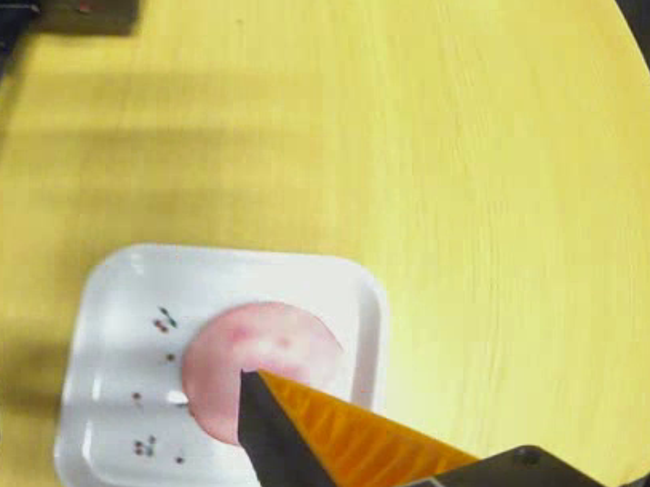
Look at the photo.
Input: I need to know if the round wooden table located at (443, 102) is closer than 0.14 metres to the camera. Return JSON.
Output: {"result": false}
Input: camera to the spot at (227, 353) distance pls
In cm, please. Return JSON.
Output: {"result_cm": 24.7}
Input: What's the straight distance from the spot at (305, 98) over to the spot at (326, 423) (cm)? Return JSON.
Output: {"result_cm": 23.4}
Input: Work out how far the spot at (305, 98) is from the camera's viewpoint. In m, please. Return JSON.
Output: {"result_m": 0.305}
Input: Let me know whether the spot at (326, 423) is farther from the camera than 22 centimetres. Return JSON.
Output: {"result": false}
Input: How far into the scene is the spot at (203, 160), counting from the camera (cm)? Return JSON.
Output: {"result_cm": 28.3}
